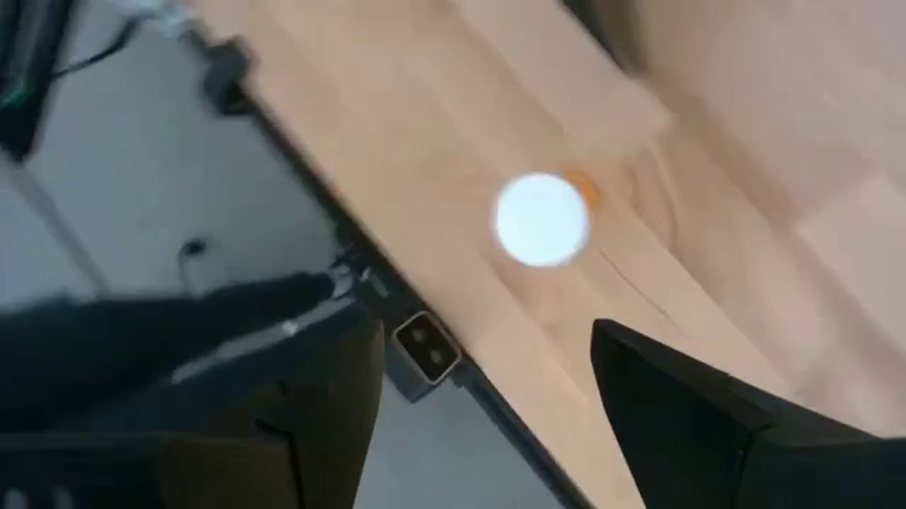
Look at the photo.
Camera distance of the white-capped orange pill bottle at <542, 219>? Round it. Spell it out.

Twenty-one centimetres

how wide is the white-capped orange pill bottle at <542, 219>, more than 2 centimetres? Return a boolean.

True

